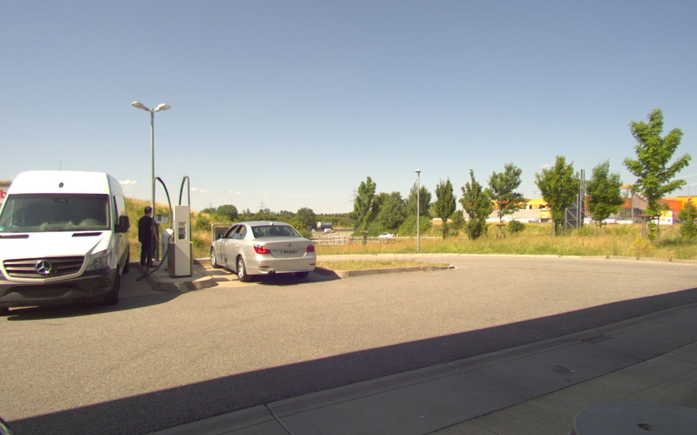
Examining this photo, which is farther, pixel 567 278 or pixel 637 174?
pixel 637 174

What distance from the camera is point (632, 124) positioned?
67.6 ft

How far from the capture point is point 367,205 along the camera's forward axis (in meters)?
32.0

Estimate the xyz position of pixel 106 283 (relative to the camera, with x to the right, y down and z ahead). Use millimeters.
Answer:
(-4149, 1105, 7076)

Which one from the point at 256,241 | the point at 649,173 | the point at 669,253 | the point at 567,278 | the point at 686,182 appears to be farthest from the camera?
the point at 649,173

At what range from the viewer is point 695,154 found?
19143 millimetres

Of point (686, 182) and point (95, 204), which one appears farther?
point (686, 182)

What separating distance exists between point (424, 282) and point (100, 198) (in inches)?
295

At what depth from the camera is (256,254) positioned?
9.61 meters

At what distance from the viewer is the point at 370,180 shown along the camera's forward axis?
107ft

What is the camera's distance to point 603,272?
1245cm

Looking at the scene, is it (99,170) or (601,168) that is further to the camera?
(601,168)

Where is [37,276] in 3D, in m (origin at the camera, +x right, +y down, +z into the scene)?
(-4.91, 0.91, 6.47)

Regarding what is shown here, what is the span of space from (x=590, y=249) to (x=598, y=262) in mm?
5929

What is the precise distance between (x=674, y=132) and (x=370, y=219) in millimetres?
18902

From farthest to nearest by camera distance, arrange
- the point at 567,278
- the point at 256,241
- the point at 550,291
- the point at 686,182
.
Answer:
the point at 686,182 → the point at 567,278 → the point at 256,241 → the point at 550,291

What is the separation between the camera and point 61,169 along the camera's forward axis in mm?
8473

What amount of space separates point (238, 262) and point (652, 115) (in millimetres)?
20644

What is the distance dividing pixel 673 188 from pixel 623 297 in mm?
15728

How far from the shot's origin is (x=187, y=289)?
9.03 m

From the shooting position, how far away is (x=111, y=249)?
744 cm

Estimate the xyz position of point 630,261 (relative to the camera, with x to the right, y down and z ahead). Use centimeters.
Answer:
(1030, 157, 1574)

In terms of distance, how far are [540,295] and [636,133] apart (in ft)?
56.1
